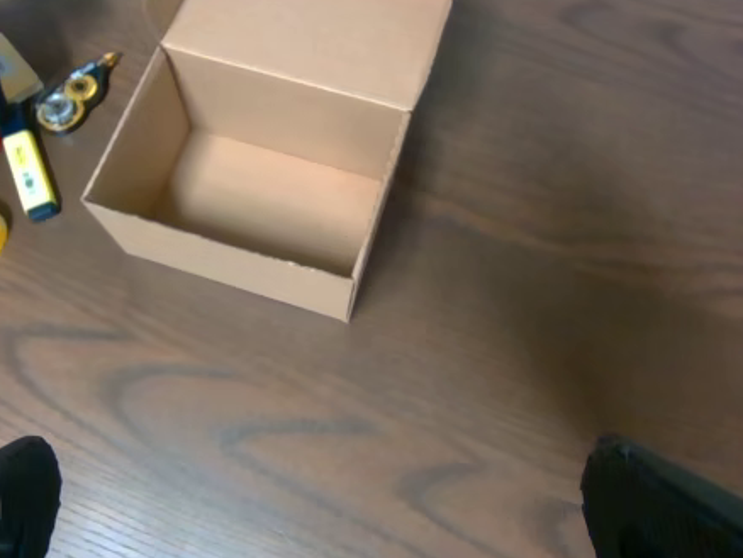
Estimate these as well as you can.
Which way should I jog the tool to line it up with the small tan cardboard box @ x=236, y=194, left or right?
Left.
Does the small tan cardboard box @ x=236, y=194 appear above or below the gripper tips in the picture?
Above.
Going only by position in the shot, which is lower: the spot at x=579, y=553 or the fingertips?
The spot at x=579, y=553.
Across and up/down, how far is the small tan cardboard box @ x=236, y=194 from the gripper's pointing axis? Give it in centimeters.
Left: 7 cm / down: 6 cm.
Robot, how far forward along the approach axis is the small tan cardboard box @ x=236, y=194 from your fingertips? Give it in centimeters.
About 39 cm.
